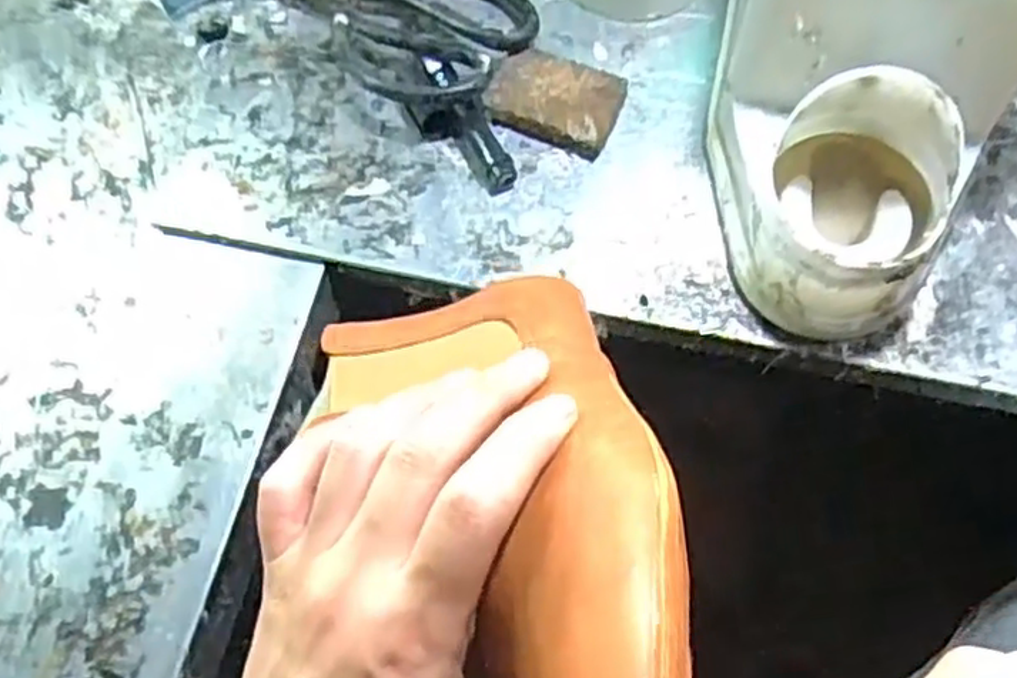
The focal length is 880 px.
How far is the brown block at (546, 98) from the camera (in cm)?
48.8
